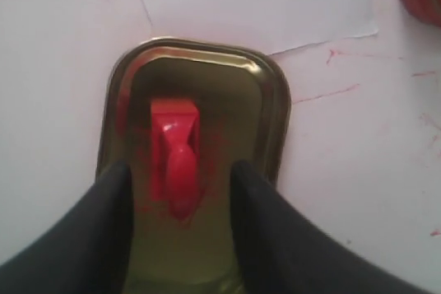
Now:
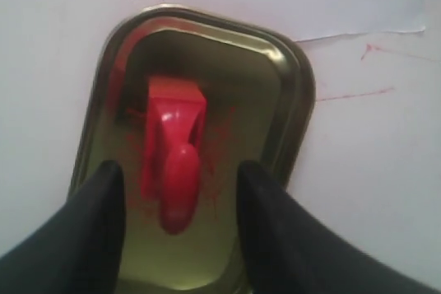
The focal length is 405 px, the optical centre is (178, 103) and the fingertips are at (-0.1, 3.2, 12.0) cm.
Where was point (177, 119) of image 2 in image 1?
[176, 128]
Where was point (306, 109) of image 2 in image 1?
[285, 112]
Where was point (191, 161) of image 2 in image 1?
[187, 156]
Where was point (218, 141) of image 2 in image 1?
[214, 146]
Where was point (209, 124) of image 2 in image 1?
[205, 134]
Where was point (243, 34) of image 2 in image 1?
[224, 54]
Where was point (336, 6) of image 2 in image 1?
[299, 21]
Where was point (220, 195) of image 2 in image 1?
[217, 193]
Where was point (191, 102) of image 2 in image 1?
[186, 114]
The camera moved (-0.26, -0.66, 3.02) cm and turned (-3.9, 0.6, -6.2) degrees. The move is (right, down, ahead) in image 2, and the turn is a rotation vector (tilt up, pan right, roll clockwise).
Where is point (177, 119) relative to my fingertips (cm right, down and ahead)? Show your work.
Match in image 1: (176, 128)
Lens distortion: small
Without the rotation = (176, 128) rotated by (3.9, -0.6, 6.2) degrees = (171, 100)
Shift in y = 100 - 119 = -19 px
Pixels from centre = 100 - 103 = -3 px
Depth = (focal length × move down - pixels from centre × move ahead) / shift = (405 × (-0.66) - (-3) × 3.02) / (-19) = (-267.3 - (-9.06)) / (-19) = -258.24 / (-19) = 13.6 cm
Right of the camera = (x - centre x) × depth / focal length = (177 - 178) × 13.6 / 405 = 0.0 cm
Down from the camera = (y - centre y) × depth / focal length = (119 - 103) × 13.6 / 405 = 0.5 cm
Offset = (right, down, depth) - fingertips = (0.0, 0.5, 13.6) - (-0.1, 3.2, 12.0) = (0.1, -2.7, 1.6) cm
Between the fingers? no
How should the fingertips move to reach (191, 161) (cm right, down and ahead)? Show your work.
Match in image 1: (187, 156)
Lens distortion: small
Without the rotation = (187, 156) rotated by (3.9, -0.6, 6.2) degrees = (178, 129)
Shift in y = 129 - 161 = -32 px
Pixels from centre = 129 - 103 = 26 px
Depth = (focal length × move down - pixels from centre × move ahead) / shift = (405 × (-0.66) - 26 × 3.02) / (-32) = (-267.3 - 78.52) / (-32) = -345.82 / (-32) = 10.8 cm
Right of the camera = (x - centre x) × depth / focal length = (191 - 178) × 10.8 / 405 = 0.3 cm
Down from the camera = (y - centre y) × depth / focal length = (161 - 103) × 10.8 / 405 = 1.5 cm
Offset = (right, down, depth) - fingertips = (0.3, 1.5, 10.8) - (-0.1, 3.2, 12.0) = (0.4, -1.7, -1.2) cm
Between the fingers? no
